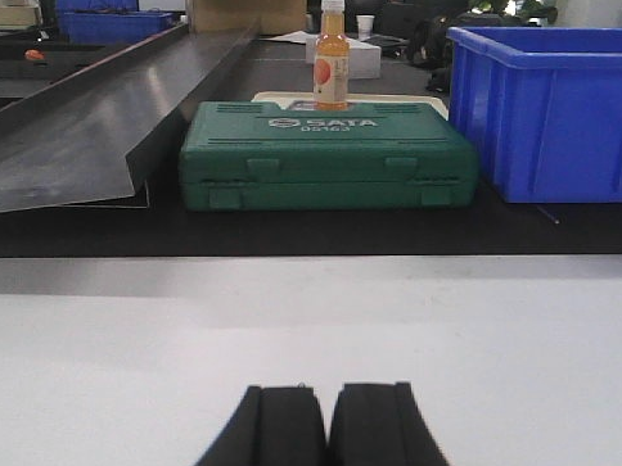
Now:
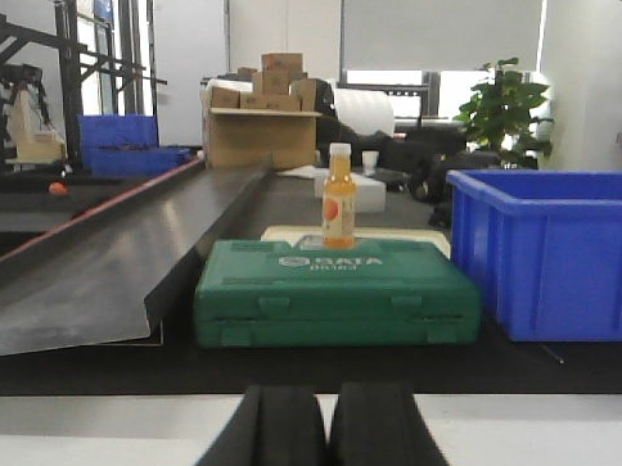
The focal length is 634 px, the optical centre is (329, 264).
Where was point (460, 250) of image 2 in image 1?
[459, 111]
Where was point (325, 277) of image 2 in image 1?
[317, 138]
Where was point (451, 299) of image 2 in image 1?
[448, 160]
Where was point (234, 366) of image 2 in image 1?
[224, 229]
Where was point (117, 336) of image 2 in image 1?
[101, 195]
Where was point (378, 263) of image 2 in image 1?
[372, 125]
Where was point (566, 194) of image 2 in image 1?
[572, 52]
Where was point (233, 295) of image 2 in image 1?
[220, 156]
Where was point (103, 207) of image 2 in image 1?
[81, 70]
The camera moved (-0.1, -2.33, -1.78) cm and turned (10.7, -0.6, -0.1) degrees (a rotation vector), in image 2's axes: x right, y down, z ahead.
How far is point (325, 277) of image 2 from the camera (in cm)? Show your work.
Match in image 1: (317, 138)
Lens distortion: small
With the camera's turn undone = (317, 138) rotated by (-10.7, 0.6, 0.1) degrees = (324, 258)
Parallax in y = 258 - 277 = -19 px
Pixels from centre = 258 - 264 = -6 px
Depth = (focal length * move down - pixels from centre * move ahead) / parallax = (634 * (-2.33) - (-6) * (-1.78)) / (-19) = (-1477.22 - 10.68) / (-19) = -1487.9 / (-19) = 78.3 cm
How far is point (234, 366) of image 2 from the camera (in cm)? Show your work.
Match in image 1: (224, 229)
Lens distortion: small
With the camera's turn undone = (224, 229) rotated by (-10.7, 0.6, 0.1) degrees = (230, 348)
Parallax in y = 348 - 366 = -18 px
Pixels from centre = 348 - 264 = 84 px
Depth = (focal length * move down - pixels from centre * move ahead) / parallax = (634 * (-2.33) - 84 * (-1.78)) / (-18) = (-1477.22 - (-149.52)) / (-18) = -1327.7 / (-18) = 73.8 cm
